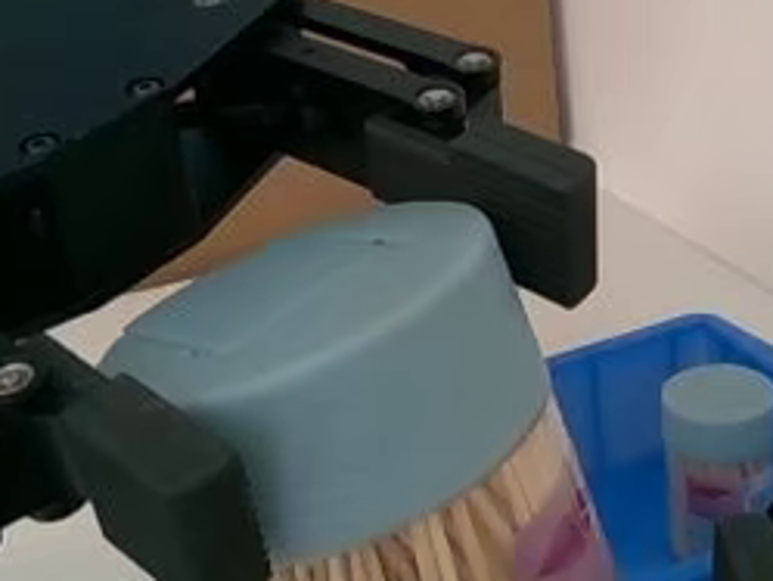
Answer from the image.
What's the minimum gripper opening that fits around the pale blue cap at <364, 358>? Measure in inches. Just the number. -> 1.4
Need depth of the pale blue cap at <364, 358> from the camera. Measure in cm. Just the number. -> 12.0
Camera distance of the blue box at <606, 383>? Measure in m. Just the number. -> 0.603
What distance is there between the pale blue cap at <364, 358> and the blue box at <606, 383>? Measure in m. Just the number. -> 0.496
